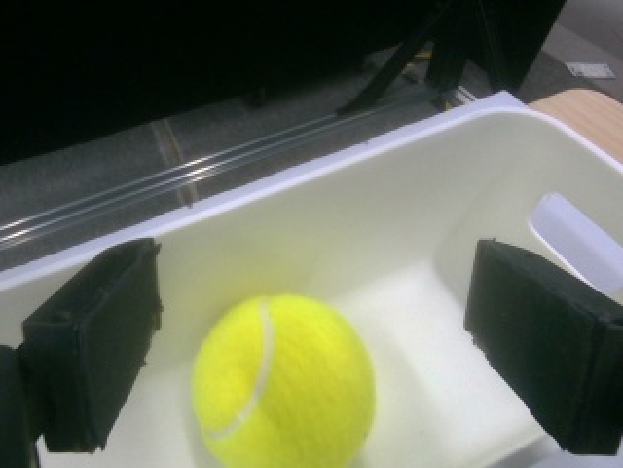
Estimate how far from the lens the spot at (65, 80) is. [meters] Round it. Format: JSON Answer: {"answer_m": 0.92}
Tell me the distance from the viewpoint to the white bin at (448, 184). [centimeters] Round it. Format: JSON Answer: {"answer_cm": 18}
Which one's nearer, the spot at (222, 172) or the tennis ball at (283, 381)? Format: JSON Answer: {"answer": "tennis ball at (283, 381)"}
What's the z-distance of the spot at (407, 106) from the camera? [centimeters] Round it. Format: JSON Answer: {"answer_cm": 137}
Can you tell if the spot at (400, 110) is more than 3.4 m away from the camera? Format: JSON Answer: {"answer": false}
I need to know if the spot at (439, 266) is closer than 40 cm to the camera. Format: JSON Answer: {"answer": true}
